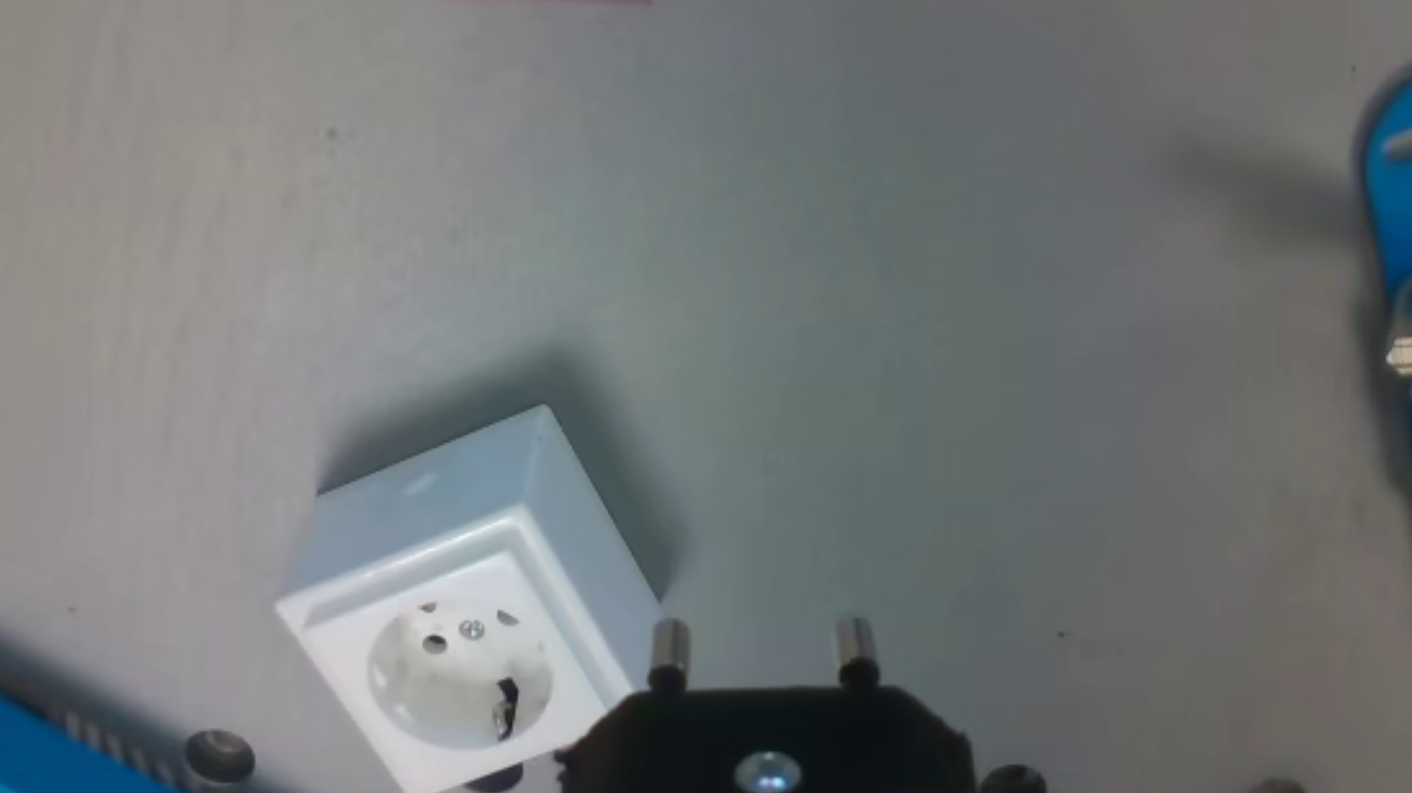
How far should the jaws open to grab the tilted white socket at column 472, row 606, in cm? roughly 7.3 centimeters
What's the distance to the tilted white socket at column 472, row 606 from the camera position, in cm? roughly 35.3 centimeters
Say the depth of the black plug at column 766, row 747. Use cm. roughly 11.7 centimeters
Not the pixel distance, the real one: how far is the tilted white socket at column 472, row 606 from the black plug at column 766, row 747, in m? roughly 0.244 meters
